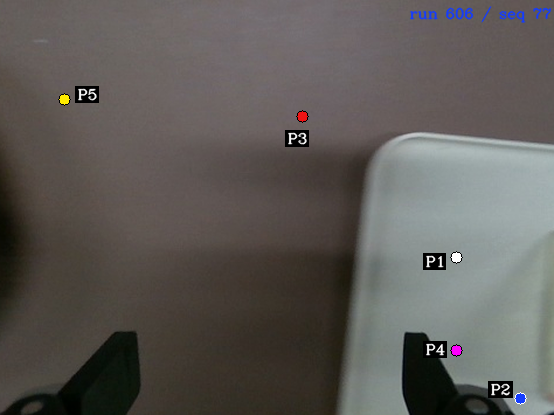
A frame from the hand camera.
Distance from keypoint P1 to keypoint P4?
Roughly 79 millimetres in a straight line.

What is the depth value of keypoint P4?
Close to 359 millimetres.

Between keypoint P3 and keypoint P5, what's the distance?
Straight line: 172 millimetres.

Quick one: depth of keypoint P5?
About 336 millimetres from the camera.

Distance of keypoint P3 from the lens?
Maybe 325 millimetres.

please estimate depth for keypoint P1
It's about 340 millimetres away.

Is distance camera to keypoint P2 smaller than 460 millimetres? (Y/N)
Y.

